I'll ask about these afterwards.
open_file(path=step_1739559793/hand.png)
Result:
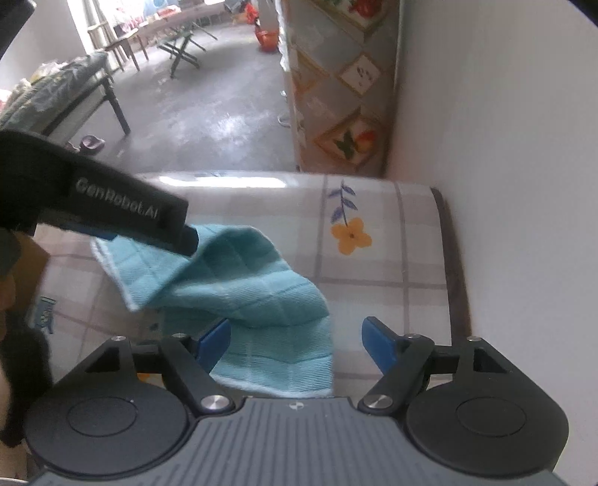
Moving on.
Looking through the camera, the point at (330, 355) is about 6.4 inches away.
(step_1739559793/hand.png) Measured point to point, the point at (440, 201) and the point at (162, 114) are 57.5 inches apart.
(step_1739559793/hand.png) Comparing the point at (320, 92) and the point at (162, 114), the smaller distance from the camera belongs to the point at (320, 92).
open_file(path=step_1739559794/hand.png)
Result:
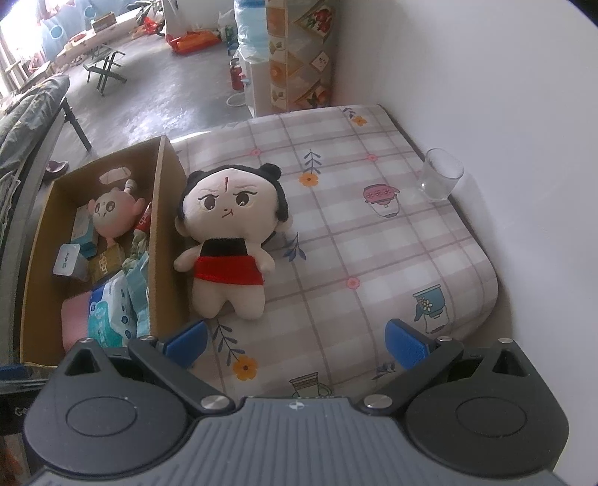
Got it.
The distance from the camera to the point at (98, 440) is 1.5 inches.
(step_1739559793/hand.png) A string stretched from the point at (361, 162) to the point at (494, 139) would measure 15.1 inches.
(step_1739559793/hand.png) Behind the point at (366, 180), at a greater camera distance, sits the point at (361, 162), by 10.3 inches.
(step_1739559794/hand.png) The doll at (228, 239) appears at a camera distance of 13.4 inches.
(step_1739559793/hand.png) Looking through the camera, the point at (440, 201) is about 9.4 inches away.
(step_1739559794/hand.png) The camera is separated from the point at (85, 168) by 15.7 inches.
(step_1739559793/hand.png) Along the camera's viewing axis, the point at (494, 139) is 5.9 inches out.
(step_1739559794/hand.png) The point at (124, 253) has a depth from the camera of 16.5 inches.
